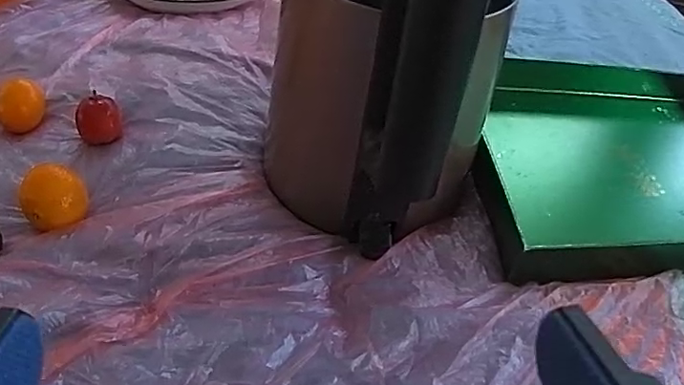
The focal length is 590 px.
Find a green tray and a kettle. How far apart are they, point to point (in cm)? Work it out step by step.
Green tray: at (605, 174), depth ~ 40.7 cm
Kettle: at (361, 122), depth ~ 31.5 cm
Offset across the image ~ 20.8 cm
Depth offset = 40.7 - 31.5 = 9.2 cm
Distance = sqrt(offset across the image**2 + depth offset**2) = sqrt(20.8**2 + 9.2**2) = 22.7 cm
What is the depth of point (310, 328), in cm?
29.4
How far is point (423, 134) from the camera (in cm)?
23.9
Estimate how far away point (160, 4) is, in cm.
54.4
